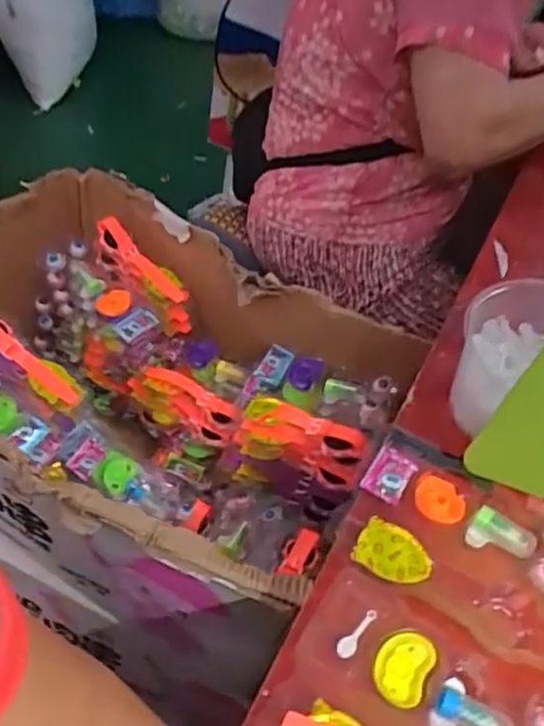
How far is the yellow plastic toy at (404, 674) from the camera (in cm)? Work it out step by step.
Endpoints: (418, 632), (389, 703)
Actual span ≈ 5.0 cm
Apparent span = √((418 − 389)² + (703 − 632)²) = 77 px
Focal length ≈ 640 px
Distance from the camera = focal length × actual span ÷ apparent span = 640 × 5.0 ÷ 77 = 41.6 cm
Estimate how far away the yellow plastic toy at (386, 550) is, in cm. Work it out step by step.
Endpoints: (358, 534), (430, 575)
Actual span ≈ 5.8 cm
Apparent span = √((430 − 358)² + (575 − 534)²) = 83 px
Distance from the camera = focal length × actual span ÷ apparent span = 640 × 5.8 ÷ 83 = 44.7 cm
